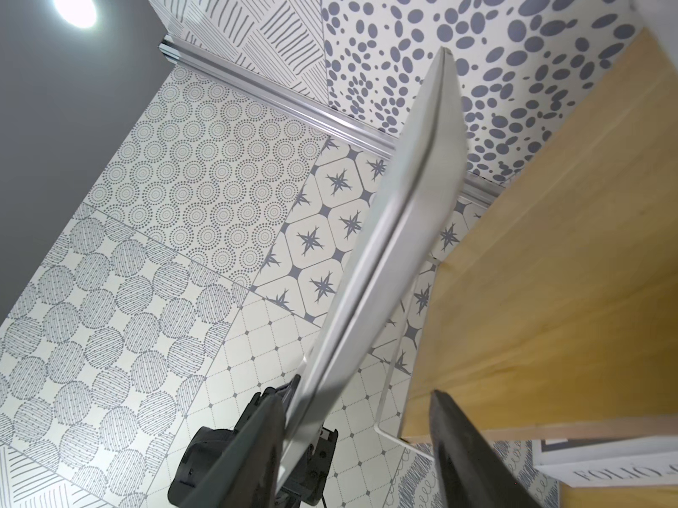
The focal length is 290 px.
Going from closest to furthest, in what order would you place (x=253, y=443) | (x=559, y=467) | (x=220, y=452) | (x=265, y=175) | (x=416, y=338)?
(x=253, y=443), (x=559, y=467), (x=220, y=452), (x=416, y=338), (x=265, y=175)

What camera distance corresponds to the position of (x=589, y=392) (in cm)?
10.1

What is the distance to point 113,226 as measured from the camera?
521mm

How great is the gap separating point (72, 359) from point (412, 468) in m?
0.571

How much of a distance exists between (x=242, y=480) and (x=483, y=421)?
0.141 m

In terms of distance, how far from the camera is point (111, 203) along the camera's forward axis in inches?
20.78

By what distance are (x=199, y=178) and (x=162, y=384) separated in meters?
0.331

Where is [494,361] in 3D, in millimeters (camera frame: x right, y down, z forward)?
(94, 60, 167)

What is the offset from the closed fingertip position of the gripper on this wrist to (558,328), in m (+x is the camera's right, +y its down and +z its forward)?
(0.097, -0.016, 0.032)

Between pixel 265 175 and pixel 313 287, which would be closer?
pixel 313 287

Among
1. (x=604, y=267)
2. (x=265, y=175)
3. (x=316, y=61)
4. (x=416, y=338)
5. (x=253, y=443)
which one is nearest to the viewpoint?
(x=253, y=443)

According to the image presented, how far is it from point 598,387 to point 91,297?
2.127ft

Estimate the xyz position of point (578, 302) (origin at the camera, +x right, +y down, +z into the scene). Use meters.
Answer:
(0.108, 0.020, 0.121)

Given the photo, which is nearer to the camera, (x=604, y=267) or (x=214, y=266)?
(x=604, y=267)

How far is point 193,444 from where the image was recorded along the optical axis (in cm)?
32.5

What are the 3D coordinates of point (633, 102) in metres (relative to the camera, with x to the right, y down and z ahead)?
(0.150, -0.072, 0.135)

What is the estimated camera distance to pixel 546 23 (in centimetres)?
24.3

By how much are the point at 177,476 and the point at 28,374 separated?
37.2 cm

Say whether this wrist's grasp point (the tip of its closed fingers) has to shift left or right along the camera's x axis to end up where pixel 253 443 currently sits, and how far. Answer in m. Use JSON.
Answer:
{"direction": "left", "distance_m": 0.028}

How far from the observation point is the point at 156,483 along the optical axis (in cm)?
45.9

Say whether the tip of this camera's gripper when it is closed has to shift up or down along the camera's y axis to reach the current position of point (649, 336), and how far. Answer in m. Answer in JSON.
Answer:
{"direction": "up", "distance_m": 0.024}

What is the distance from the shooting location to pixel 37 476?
1.527 ft

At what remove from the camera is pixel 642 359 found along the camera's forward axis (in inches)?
3.43

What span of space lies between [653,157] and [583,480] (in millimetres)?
274

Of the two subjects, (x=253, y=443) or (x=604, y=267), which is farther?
(x=604, y=267)

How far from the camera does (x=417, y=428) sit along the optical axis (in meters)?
0.237

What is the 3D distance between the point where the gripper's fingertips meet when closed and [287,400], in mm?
204
